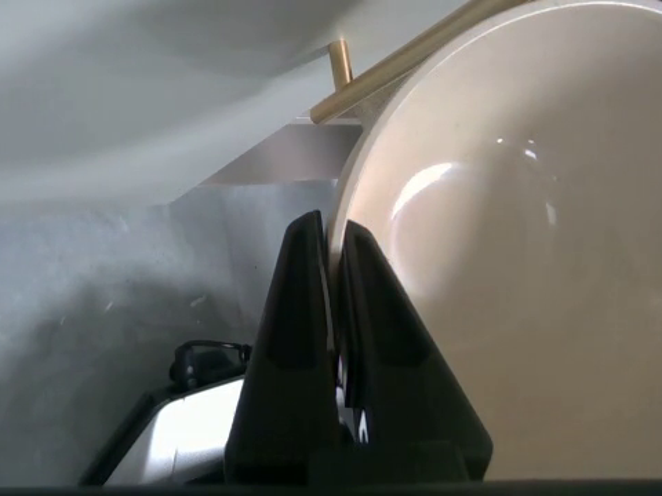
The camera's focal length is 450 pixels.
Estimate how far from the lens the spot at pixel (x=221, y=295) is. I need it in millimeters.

The depth is 786 mm.

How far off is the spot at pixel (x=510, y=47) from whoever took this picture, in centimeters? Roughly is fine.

The spot at pixel (x=510, y=47) sits about 14 cm away.

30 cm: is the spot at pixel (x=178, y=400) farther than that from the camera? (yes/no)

Yes

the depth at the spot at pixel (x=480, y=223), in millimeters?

The depth is 193 mm.

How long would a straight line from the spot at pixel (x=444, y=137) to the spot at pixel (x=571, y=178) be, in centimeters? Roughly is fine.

Looks like 6 cm.

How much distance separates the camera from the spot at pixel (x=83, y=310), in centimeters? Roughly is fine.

I'd say 65 cm.

